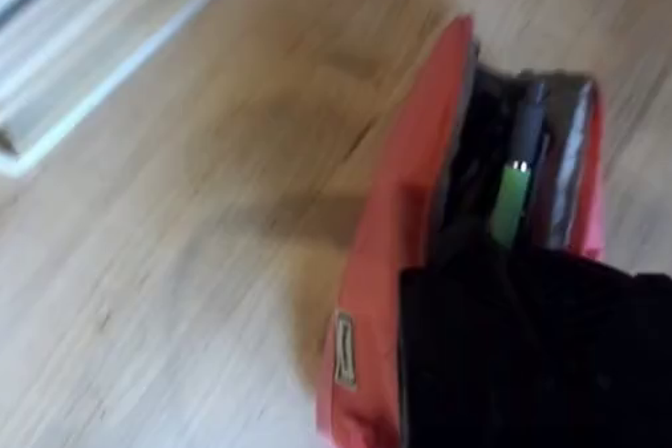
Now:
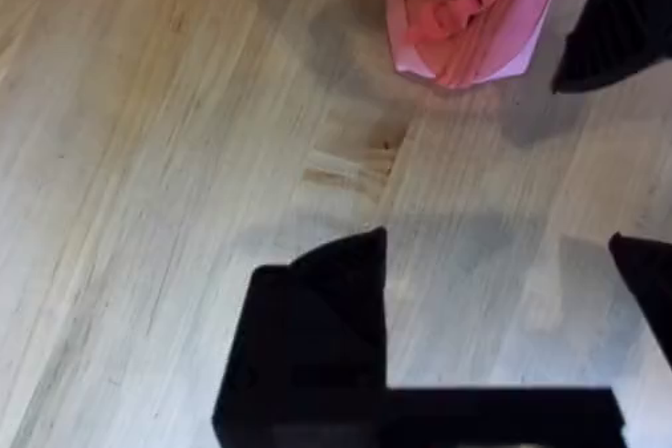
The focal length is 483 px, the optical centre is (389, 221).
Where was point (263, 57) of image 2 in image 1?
[185, 382]
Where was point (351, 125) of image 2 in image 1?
out of view
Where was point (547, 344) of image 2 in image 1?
out of view
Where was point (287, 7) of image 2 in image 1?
[223, 331]
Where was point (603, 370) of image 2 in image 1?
out of view
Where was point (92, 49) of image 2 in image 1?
[4, 335]
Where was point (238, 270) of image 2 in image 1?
out of view
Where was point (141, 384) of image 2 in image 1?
out of view
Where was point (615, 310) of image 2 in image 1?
out of view
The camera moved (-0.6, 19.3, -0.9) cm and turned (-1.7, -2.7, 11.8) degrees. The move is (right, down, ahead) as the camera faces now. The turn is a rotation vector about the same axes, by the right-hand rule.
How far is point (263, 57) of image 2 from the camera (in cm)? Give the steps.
Match in image 1: (185, 382)
Lens distortion: small
Without the rotation = (185, 382) rotated by (1.7, 2.7, -11.8) degrees = (248, 399)
Parallax in y = 399 − 57 = 342 px
Pixels from centre = 399 − 221 = 178 px
Depth = (focal length × move down − pixels from centre × move ahead) ÷ parallax = (483 × 19.3 − 178 × (-0.9)) ÷ 342 = (9321.9 − (-160.2)) ÷ 342 = 9482.1 ÷ 342 = 27.7 cm
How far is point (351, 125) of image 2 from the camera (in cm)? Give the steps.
Match in image 1: out of view, so can't triangulate
Estimated depth ≈ 27.5 cm
